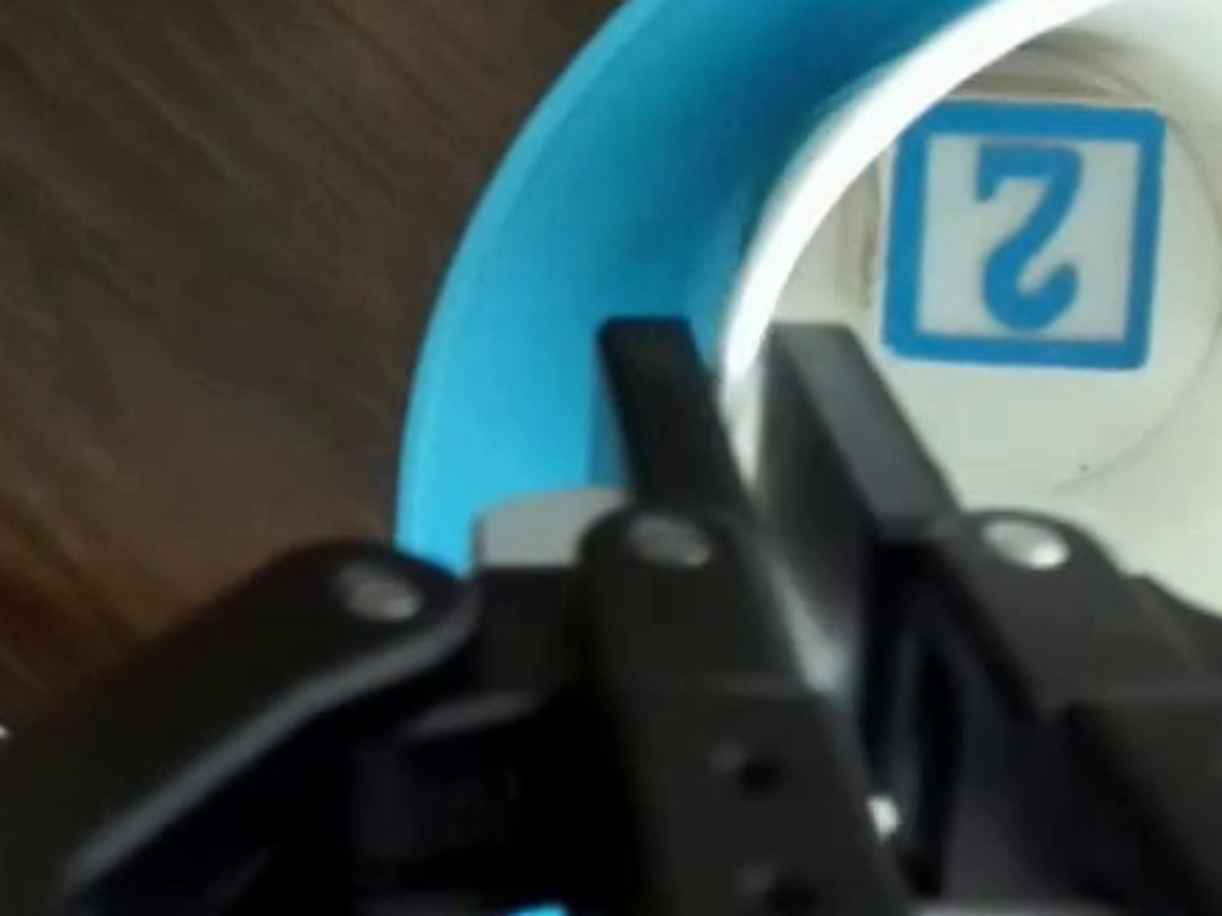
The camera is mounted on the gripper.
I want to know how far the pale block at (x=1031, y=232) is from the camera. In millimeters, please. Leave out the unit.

260

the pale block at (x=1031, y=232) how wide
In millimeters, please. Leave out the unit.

33

